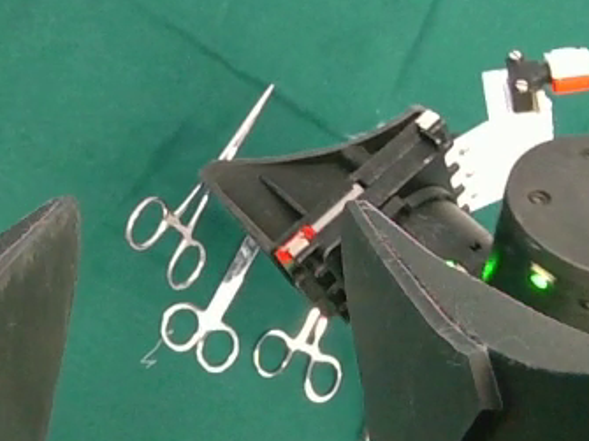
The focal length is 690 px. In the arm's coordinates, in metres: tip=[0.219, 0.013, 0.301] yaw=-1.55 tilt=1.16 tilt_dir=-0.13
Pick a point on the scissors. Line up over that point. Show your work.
Scissors: pixel (174, 220)
Going straight down, the gripper lands at: (78, 277)
Offset right in the image: about 0.058 m
Offset up in the image: about 0.037 m
Image right, in the arm's axes = (cos(yaw), sin(yaw)) = (cos(-1.55), sin(-1.55)) = (0.021, -1.000)
Image up, in the arm's axes = (-sin(yaw), cos(yaw)) = (1.000, 0.021)
Move = offset right * image right + offset up * image up = 0.058 * (0.021, -1.000) + 0.037 * (1.000, 0.021) = (0.038, -0.057) m
Goal = tip + move = (0.219, 0.013) + (0.038, -0.057) = (0.257, -0.044) m
Length of the move = sqrt(0.038^2 + (-0.057)^2) = 0.069 m
Lined up already (within 0.02 m)? 0.069 >= 0.02, so no
